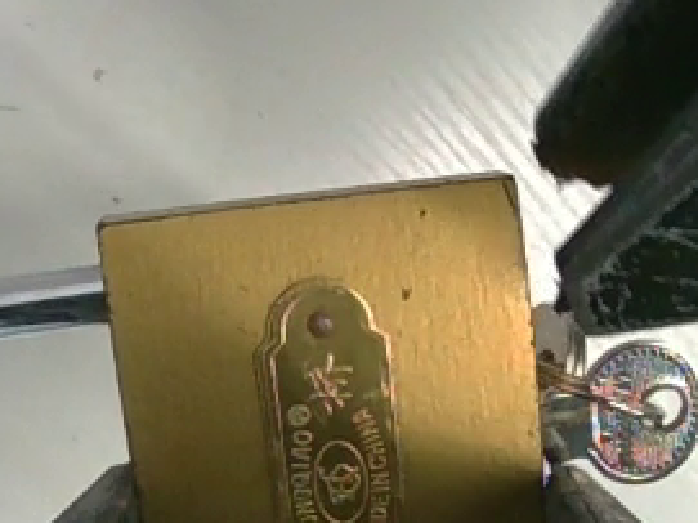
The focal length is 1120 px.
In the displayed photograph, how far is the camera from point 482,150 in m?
0.263

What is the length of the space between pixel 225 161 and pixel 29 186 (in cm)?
4.2

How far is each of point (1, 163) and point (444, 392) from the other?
0.140 meters

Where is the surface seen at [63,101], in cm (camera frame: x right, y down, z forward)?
(-6.1, -3.4, 24.1)

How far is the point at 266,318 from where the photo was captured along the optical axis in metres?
0.131

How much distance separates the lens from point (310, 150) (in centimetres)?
25.4

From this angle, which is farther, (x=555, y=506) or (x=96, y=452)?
(x=96, y=452)

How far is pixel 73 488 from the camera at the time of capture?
251mm

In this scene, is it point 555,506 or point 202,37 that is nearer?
point 555,506

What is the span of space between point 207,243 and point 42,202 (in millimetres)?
124

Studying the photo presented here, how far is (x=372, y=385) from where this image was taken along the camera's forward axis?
0.437ft

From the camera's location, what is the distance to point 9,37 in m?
0.237

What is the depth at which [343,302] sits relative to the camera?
0.432 ft

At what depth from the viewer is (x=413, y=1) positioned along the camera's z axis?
0.255m

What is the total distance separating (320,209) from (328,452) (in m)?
0.029

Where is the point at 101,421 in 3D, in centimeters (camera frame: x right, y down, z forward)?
(-5.6, 3.6, 25.1)

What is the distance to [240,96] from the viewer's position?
0.249m

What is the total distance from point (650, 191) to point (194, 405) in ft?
0.188

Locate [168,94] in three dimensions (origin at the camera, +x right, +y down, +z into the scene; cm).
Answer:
(-3.9, -3.6, 24.6)
